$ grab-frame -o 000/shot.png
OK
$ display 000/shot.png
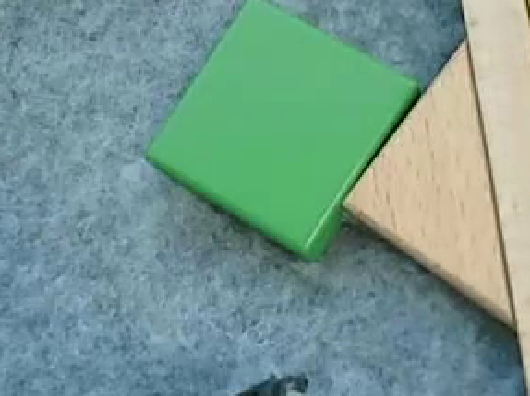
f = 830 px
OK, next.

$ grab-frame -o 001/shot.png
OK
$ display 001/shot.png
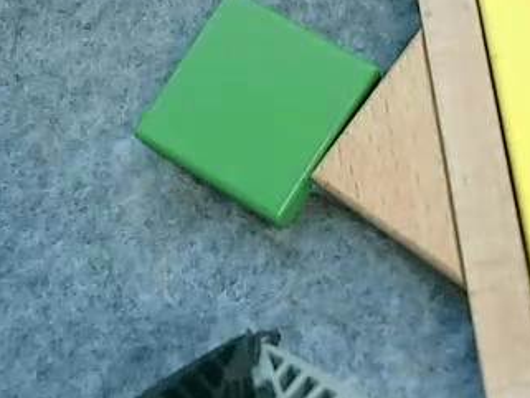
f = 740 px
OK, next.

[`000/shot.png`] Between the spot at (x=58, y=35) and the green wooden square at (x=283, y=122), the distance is 5.9 centimeters.
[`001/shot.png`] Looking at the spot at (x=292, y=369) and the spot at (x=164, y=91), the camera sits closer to the spot at (x=292, y=369).
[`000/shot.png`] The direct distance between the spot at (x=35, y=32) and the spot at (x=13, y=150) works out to 2.5 centimeters.
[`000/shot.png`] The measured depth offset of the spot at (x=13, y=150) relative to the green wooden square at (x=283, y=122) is 2.9 centimeters.
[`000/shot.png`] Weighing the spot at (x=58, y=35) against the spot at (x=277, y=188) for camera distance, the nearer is the spot at (x=277, y=188).
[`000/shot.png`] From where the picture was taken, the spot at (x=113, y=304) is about 15.5 centimeters away.
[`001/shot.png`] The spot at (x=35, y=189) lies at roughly 16.4 centimeters from the camera.
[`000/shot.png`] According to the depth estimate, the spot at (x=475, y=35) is 13.7 centimeters from the camera.
